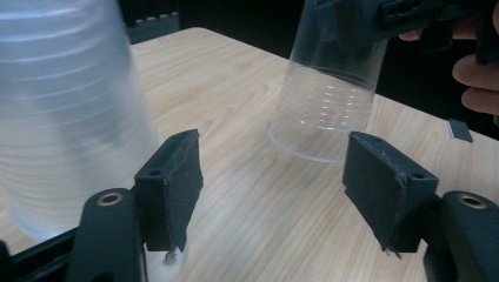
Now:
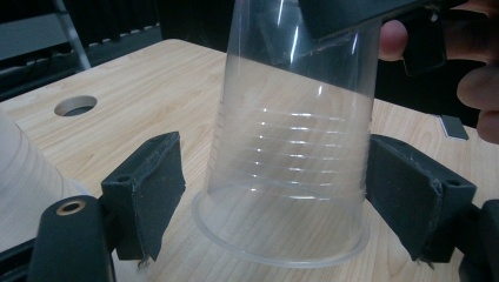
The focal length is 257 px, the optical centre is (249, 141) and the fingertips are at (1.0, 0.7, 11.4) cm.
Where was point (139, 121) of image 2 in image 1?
[171, 99]
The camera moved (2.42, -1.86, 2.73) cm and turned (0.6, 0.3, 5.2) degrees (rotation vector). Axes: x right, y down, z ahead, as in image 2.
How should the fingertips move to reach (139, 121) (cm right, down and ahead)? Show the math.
Match in image 1: (171, 99)
Lens distortion: small
Corrected for the turn = (171, 99) rotated by (-0.6, -0.3, -5.2) degrees = (166, 109)
Shift in x = 166 - 139 = 27 px
Pixels from centre = 166 - 249 = -83 px
Depth = (focal length * move right - pixels from centre * move ahead) / shift = (257 * 2.42 - (-83) * 2.73) / 27 = (621.94 - (-226.59)) / 27 = 848.53 / 27 = 31.4 cm
Right of the camera ~ -13.6 cm
Down from the camera ~ -2.4 cm
From the fingertips = (right, down, depth) - fingertips = (-13.6, -2.4, 31.4) - (1.0, 0.7, 11.4) = (-14.6, -3.1, 20.0) cm
Would the fingertips close on that exact spot? no
